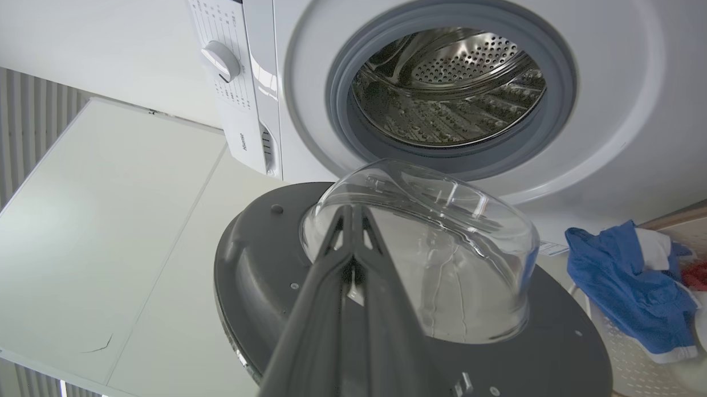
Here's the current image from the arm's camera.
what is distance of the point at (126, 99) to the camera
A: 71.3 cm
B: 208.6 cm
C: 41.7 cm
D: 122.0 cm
D
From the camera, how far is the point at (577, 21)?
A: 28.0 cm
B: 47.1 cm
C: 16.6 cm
A
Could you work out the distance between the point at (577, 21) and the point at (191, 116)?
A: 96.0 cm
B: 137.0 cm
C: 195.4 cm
B
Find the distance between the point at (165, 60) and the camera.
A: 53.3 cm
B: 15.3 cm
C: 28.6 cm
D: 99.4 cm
D
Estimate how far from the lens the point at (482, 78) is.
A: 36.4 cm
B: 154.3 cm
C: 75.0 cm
C
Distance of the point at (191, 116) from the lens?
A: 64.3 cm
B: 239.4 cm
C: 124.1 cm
C
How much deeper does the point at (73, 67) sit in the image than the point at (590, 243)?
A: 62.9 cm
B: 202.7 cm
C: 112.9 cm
A
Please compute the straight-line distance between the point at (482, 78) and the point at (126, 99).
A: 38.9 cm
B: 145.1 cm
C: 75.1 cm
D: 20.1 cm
B
